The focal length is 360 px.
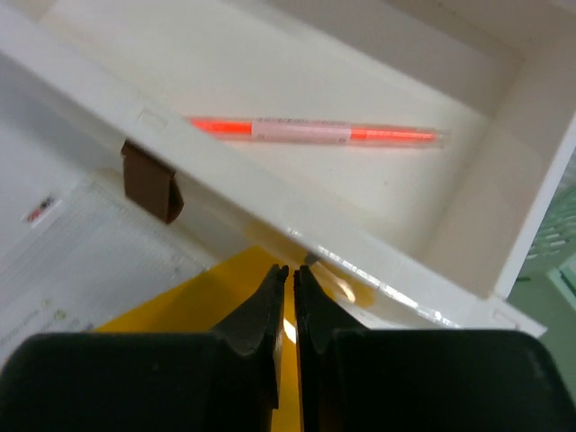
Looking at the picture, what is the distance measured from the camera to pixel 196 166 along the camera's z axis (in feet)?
0.353

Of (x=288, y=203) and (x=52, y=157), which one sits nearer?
(x=288, y=203)

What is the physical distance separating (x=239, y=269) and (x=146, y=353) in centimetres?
20.5

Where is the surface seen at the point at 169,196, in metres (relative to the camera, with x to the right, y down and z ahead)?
(-0.045, -0.008, 0.130)

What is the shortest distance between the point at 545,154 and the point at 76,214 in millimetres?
259

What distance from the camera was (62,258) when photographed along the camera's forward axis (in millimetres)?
228

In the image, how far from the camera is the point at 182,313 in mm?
225

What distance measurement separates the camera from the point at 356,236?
0.107m

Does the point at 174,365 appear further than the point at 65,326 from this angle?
No

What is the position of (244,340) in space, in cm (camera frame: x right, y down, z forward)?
(-1.0, 2.6, 7.4)

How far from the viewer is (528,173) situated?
12.0cm

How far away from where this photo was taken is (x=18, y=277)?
0.223 m

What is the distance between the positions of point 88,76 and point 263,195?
0.068 m

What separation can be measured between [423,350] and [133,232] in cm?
23.6

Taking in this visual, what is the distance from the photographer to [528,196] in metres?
0.112

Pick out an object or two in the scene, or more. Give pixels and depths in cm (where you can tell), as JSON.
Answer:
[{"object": "brown handle", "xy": [153, 184], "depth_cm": 12.6}, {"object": "red pen", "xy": [315, 131]}, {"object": "printed white sheet", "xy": [81, 252], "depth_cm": 23.0}]

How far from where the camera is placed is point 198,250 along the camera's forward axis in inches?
9.38

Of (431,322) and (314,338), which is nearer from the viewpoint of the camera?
(314,338)
